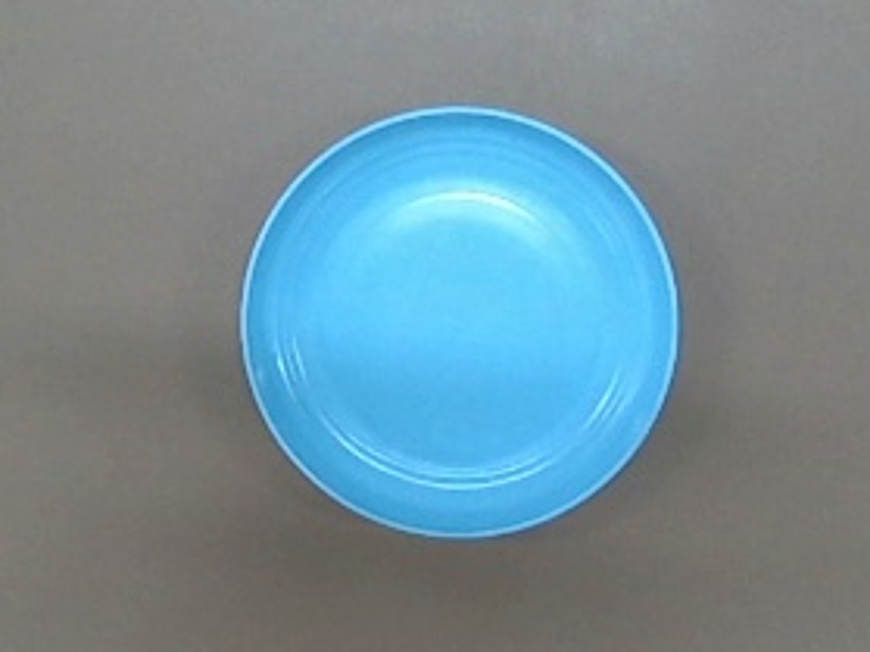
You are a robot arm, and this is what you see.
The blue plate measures 0.196 metres across.
